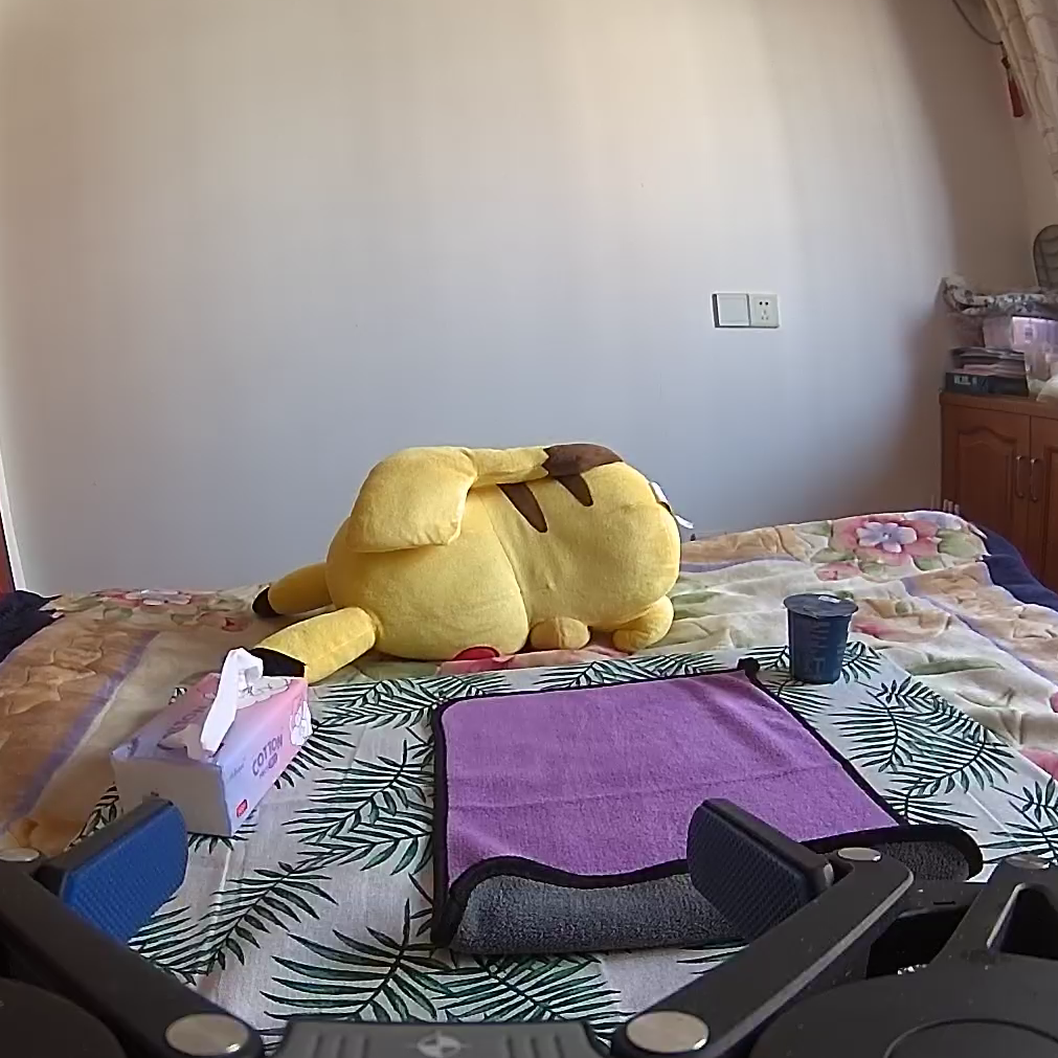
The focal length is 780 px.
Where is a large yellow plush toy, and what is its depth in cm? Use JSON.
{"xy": [508, 549], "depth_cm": 77.6}
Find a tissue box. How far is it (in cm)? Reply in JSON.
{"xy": [217, 790], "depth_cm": 44.7}
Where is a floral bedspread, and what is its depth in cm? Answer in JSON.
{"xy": [19, 762], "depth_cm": 56.6}
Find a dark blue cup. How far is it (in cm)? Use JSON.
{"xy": [815, 615], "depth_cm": 58.9}
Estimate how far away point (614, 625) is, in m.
0.801
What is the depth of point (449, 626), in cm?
75.4
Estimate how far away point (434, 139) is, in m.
1.492
